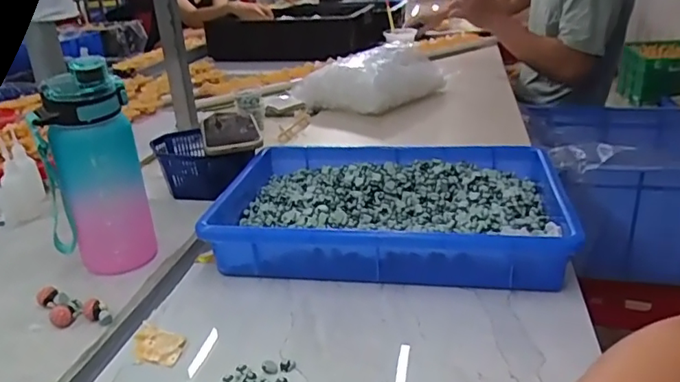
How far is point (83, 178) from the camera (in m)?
0.53
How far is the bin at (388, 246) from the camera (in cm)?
62.4
